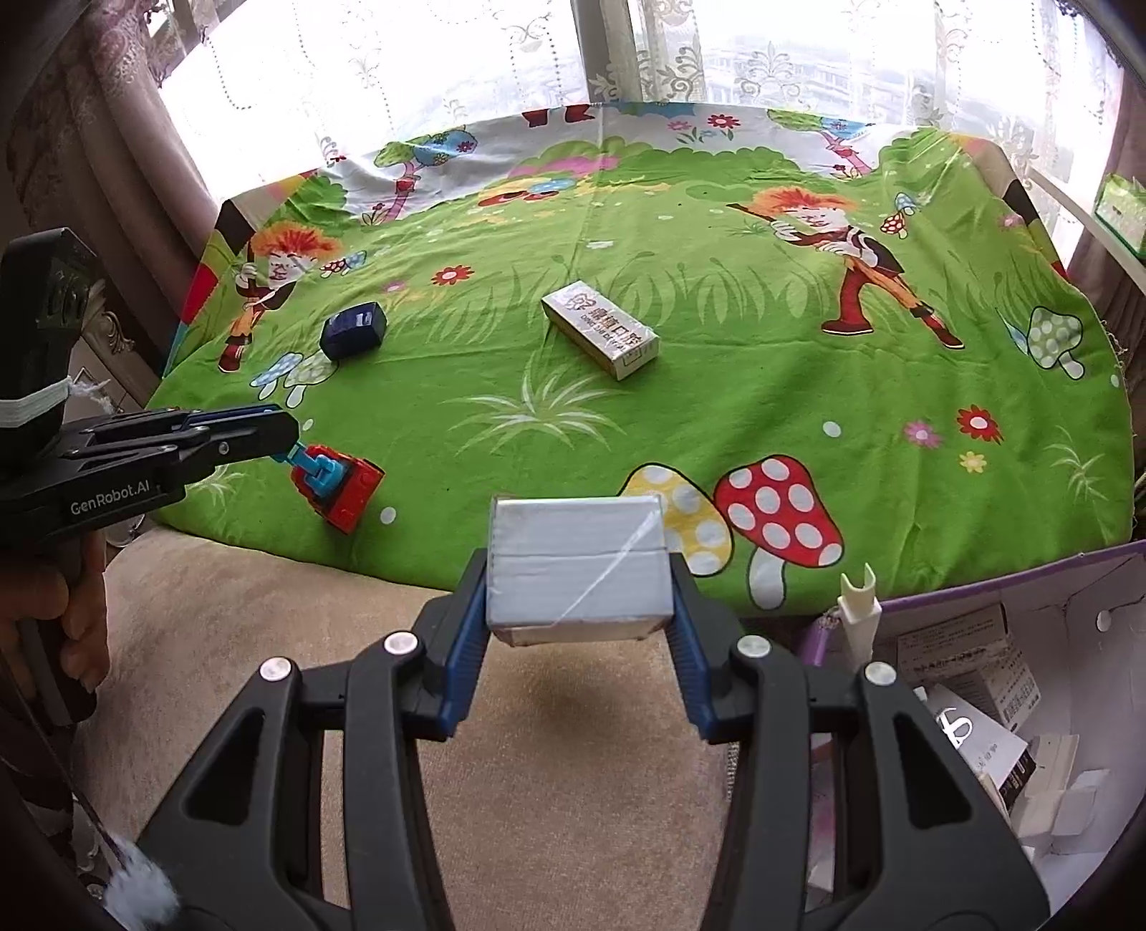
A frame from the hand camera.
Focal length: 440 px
**Question:** Need the farther of the red toy vehicle at [336, 485] and the green cartoon-print cloth at [716, 400] from the camera. Tell me briefly.
**Answer:** The green cartoon-print cloth is deeper.

**Question:** How much is the width of the grey-white box at [576, 565]? Tell me briefly.
**Answer:** 4.4 centimetres wide.

**Question:** I'd like to know the distance between the grey-white box at [576, 565] and the red toy vehicle at [336, 485]. Tell me briefly.
**Answer:** Approximately 13.9 centimetres.

